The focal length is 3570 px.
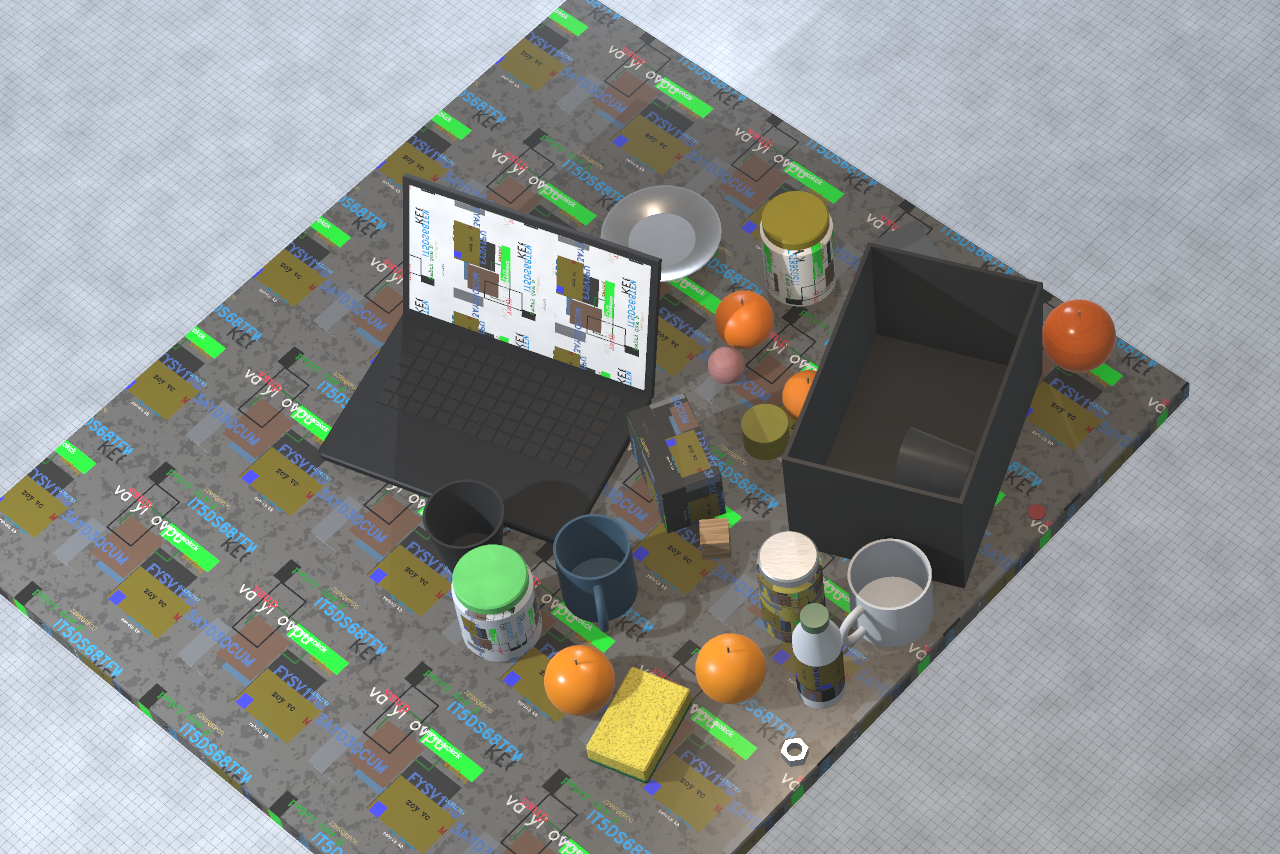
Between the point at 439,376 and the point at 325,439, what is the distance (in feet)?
0.49

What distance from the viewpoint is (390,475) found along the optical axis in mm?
4022

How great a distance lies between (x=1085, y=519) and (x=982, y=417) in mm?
680

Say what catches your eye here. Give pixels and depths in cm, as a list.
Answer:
- sponge (639,725): 379.1 cm
- mug (595,568): 393.7 cm

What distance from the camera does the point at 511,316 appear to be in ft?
13.36

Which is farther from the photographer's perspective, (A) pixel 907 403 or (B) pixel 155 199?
(B) pixel 155 199

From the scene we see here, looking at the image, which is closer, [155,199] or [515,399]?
[515,399]

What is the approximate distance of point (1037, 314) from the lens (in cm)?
391.1

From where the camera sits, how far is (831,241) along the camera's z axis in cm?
405.3

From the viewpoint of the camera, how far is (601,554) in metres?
3.94

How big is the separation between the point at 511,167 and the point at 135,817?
0.97m

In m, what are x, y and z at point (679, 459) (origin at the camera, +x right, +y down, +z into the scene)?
(0.043, 0.036, 3.916)

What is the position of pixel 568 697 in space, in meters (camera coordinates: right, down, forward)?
(-0.076, 0.287, 3.790)

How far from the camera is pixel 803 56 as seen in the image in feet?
16.81

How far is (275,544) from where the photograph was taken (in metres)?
4.00

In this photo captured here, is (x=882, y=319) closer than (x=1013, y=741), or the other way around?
(x=882, y=319)

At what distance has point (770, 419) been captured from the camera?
13.087 ft

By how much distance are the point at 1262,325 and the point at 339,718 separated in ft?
5.09
